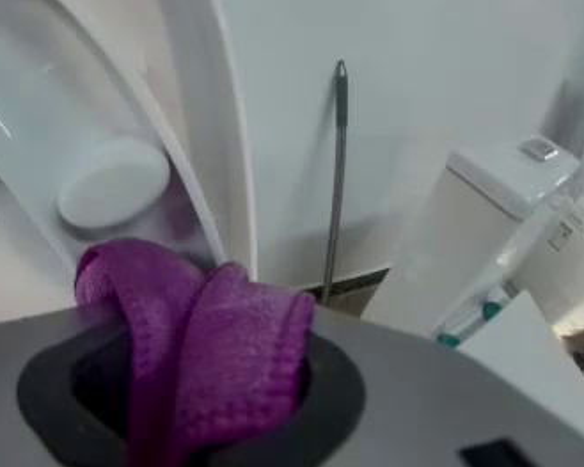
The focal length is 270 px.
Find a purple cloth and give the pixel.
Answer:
(199, 357)

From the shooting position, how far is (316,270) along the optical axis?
91.1 centimetres

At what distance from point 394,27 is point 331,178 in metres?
0.353

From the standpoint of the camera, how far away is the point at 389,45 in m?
0.472

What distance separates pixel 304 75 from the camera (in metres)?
0.445

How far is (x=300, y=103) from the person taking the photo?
0.484 meters

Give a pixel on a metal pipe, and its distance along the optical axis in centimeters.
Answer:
[338, 171], 59.4 centimeters

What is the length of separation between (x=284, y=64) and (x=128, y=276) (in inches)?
17.97

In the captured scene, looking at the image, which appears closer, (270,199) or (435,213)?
(435,213)

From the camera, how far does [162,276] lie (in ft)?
0.292

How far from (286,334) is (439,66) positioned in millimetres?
719

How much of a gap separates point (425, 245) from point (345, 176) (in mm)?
274

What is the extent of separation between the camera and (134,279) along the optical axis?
81mm

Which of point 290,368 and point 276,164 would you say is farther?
point 276,164

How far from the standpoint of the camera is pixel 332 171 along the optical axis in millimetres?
635

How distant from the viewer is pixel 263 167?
0.557 meters

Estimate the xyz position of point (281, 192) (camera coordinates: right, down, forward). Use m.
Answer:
(-0.022, -0.092, 0.625)

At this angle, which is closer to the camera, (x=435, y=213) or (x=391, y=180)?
(x=435, y=213)

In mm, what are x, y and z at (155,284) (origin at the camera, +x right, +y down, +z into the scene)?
(-44, 19, 84)
